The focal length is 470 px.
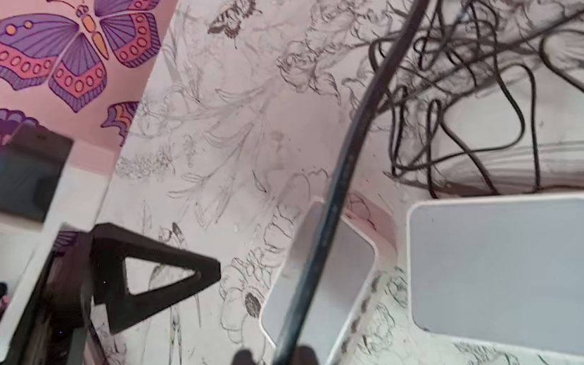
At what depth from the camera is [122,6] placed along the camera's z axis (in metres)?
0.624

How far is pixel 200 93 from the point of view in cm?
51.8

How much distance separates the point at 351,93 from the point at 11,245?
0.249 m

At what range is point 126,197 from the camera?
596 millimetres

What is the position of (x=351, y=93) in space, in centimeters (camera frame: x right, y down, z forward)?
(4.5, -6.7, 36.8)

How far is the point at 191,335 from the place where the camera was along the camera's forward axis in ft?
1.517

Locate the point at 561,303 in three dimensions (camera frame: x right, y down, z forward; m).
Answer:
(0.124, 0.050, 0.237)

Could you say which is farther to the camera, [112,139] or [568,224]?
[112,139]

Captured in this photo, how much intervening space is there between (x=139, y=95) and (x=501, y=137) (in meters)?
0.553

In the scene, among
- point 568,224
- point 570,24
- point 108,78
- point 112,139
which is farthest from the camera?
point 112,139

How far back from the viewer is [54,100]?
624 mm

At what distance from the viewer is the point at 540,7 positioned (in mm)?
277

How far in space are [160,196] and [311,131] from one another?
230 millimetres

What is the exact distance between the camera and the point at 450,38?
12.39 inches

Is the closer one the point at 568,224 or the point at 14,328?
the point at 14,328

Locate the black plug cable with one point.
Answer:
(344,163)

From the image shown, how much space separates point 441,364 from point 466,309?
0.047 m

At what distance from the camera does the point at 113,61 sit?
2.128 feet
